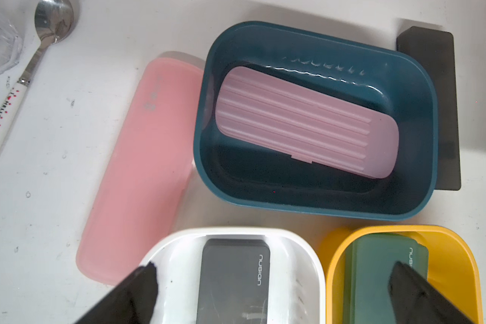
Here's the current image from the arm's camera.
Which way the blue tub at [377, 78] moves to reach the smooth pink case at [131, 219], left or right in the image: left.
To place the blue tub at [377, 78] at the pink pencil case at [272, 112], the robot would have to move it horizontally to the left in the image.
the on-screen vertical direction for getting the blue tub at [377, 78] to the smooth pink case at [131, 219] is down
Sliding the smooth pink case at [131, 219] over to the pink pencil case at [272, 112] would move it in the image in this vertical direction: up.
